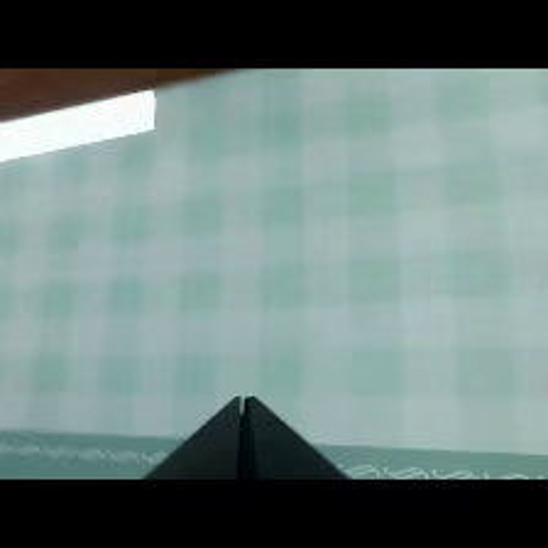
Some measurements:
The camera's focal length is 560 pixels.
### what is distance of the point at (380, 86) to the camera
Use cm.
53

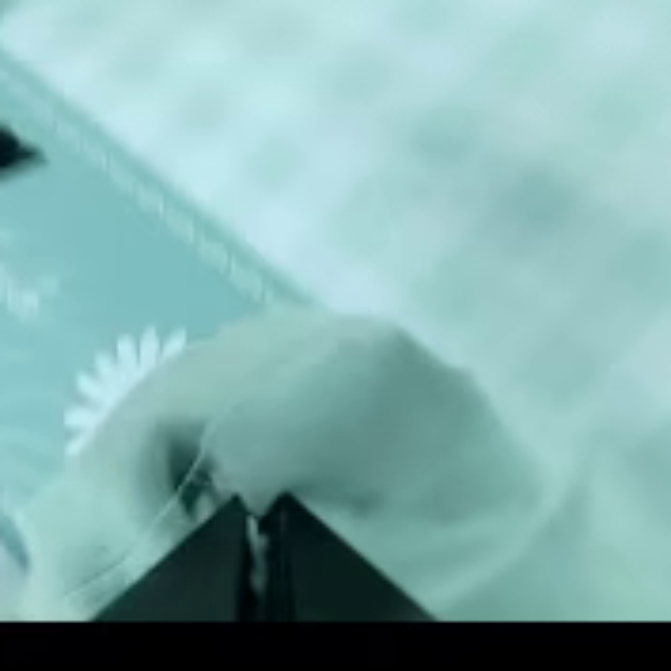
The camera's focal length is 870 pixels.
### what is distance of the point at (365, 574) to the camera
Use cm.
15

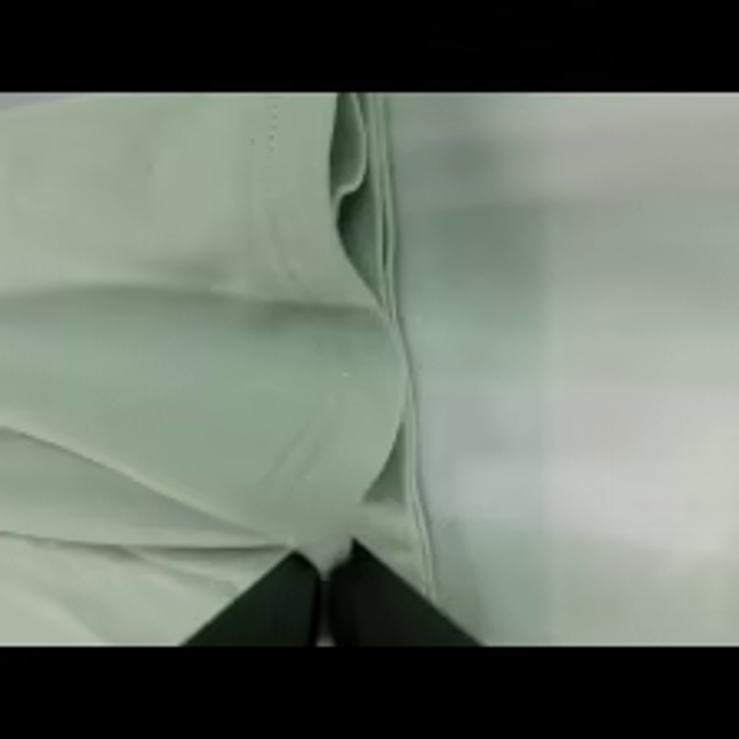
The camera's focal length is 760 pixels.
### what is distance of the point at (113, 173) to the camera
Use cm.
22

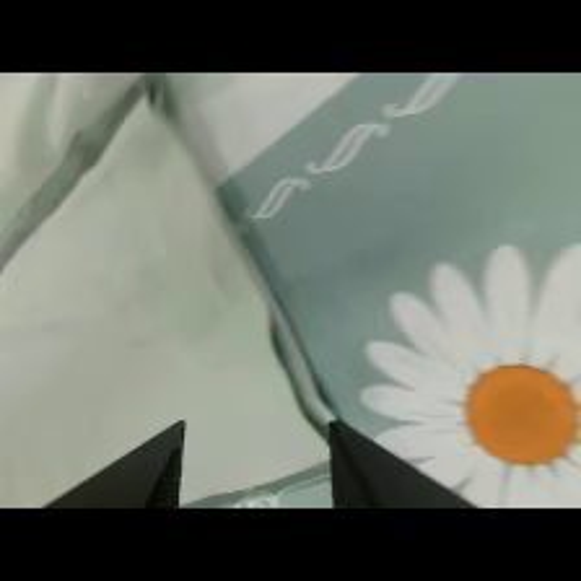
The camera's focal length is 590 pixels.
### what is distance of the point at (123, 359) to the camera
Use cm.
33

